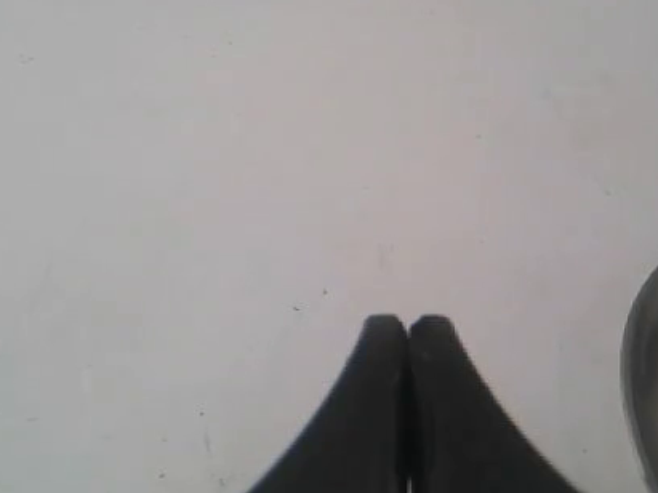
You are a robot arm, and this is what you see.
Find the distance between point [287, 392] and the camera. 30.6 cm
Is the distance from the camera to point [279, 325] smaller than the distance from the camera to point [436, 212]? Yes
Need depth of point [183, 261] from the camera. 35.9 cm
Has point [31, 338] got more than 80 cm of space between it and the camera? No
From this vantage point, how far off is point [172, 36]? 52.8 cm
